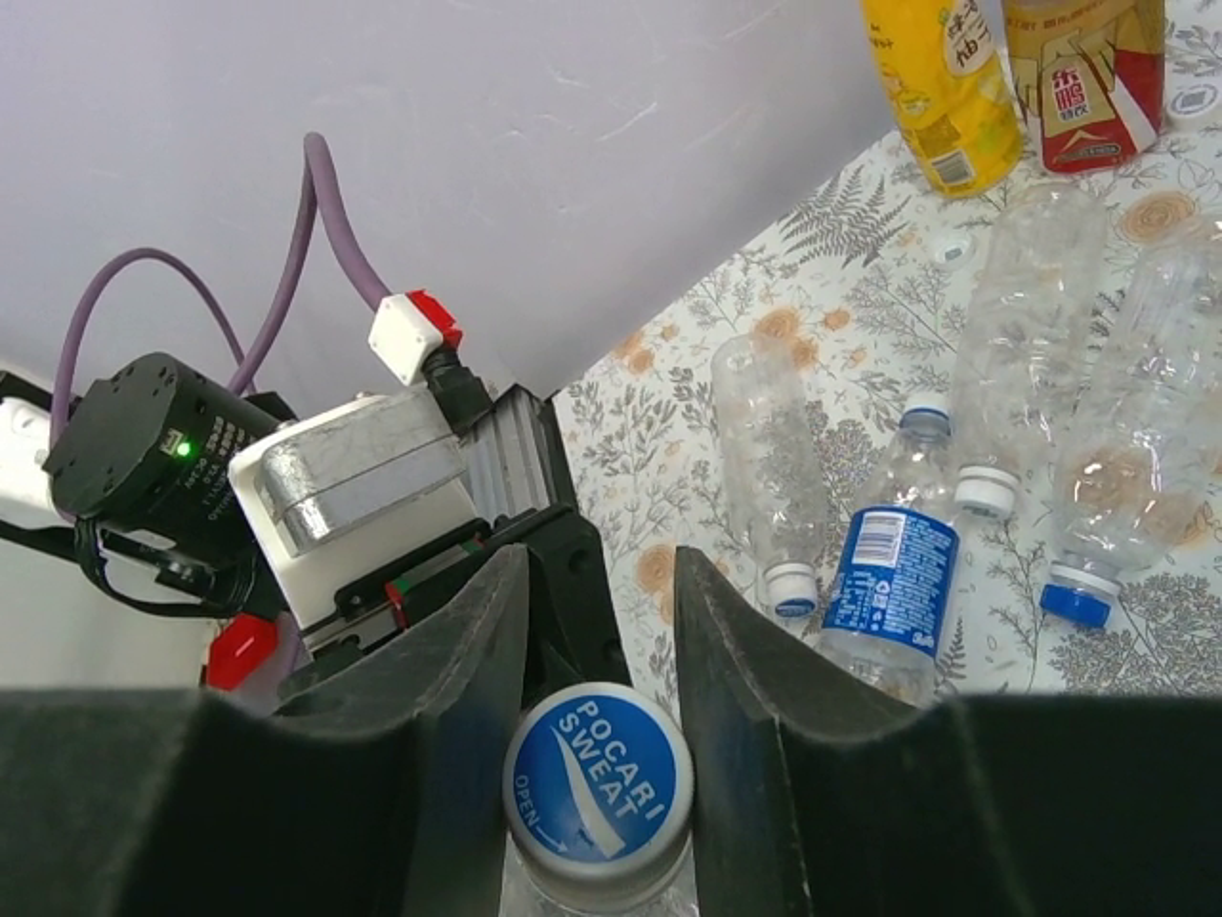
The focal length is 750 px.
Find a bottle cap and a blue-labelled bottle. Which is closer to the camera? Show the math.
Bottle cap: pixel (596, 791), depth ~ 10.4 cm
Blue-labelled bottle: pixel (881, 635), depth ~ 39.8 cm
Comparison: 10.4 < 39.8
Closer: bottle cap
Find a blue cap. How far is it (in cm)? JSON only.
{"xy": [1072, 602], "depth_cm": 36.8}
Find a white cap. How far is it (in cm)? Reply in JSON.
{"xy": [986, 491], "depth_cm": 40.7}
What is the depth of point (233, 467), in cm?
17.5
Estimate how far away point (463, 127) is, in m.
0.62
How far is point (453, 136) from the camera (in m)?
0.62
